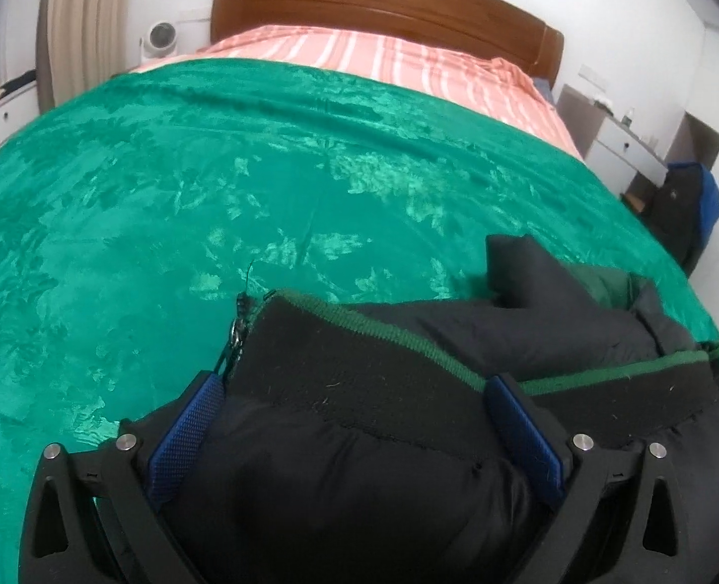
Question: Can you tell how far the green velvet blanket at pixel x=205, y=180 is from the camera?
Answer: 249 mm.

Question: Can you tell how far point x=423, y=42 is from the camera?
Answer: 1134 mm.

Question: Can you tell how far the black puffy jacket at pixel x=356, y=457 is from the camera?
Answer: 86 mm.

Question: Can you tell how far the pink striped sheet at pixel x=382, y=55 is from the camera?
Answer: 970 mm.

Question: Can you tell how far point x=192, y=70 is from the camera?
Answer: 528 mm.

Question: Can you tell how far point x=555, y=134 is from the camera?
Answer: 1008 mm.

